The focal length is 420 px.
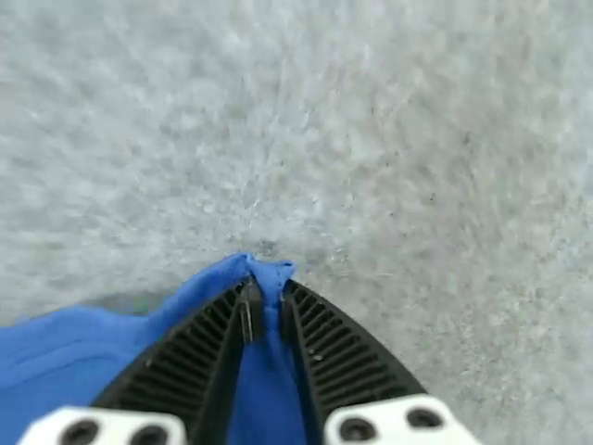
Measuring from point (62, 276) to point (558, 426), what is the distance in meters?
0.197

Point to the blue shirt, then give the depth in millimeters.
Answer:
(264, 279), 122 millimeters

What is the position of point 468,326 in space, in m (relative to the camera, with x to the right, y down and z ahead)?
(0.066, 0.039, 0.153)

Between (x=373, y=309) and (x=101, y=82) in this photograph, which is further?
(x=373, y=309)

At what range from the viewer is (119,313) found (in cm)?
12.1

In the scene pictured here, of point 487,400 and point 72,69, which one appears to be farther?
point 487,400

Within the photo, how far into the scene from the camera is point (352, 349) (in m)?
0.095

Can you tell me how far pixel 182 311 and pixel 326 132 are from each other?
0.216 feet

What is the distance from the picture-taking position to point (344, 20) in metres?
0.119

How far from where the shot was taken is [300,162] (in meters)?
0.125

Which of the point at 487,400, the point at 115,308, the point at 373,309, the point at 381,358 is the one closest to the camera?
the point at 381,358

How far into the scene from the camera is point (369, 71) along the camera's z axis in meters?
0.124

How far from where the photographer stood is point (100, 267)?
11.8 cm

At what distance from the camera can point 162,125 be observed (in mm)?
114

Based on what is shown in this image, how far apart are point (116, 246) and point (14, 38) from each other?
5.7cm

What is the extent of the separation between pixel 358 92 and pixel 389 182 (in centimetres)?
2.9

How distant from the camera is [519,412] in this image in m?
0.167

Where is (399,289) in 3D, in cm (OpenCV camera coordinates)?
(3.8, 2.4, 14.3)
